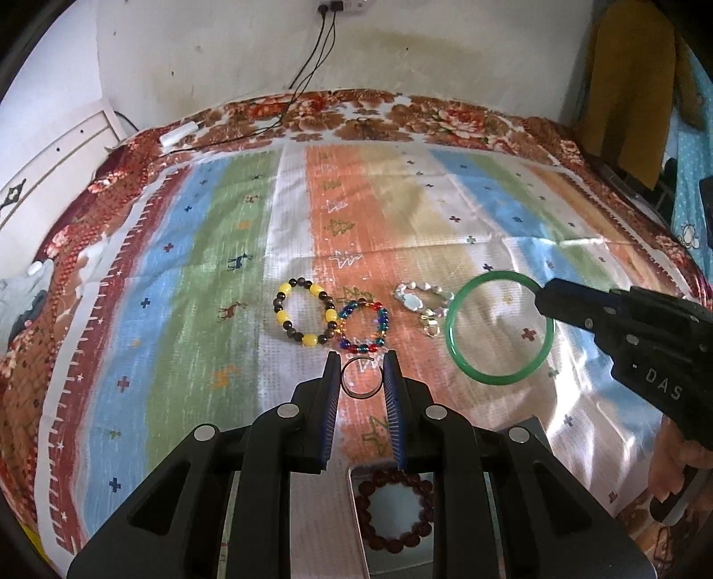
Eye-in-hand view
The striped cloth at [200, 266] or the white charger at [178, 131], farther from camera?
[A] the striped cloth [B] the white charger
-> B
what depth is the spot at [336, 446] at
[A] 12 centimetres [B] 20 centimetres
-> B
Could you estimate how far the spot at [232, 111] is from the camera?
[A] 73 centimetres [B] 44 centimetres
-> A
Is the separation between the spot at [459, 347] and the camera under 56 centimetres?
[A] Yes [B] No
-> A
